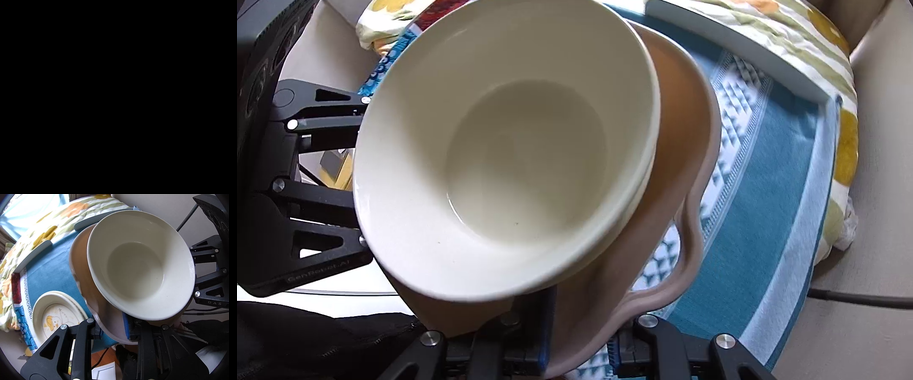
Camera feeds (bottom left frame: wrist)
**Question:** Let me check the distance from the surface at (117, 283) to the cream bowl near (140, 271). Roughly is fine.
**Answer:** 37mm.

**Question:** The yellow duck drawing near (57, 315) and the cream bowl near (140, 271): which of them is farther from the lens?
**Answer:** The yellow duck drawing.

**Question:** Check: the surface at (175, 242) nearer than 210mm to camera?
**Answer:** Yes.

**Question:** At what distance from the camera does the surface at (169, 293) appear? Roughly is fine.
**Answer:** 88mm.

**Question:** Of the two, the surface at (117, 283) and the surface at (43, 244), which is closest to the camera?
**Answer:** The surface at (117, 283).

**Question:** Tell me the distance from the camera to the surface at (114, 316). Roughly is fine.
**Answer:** 89mm.

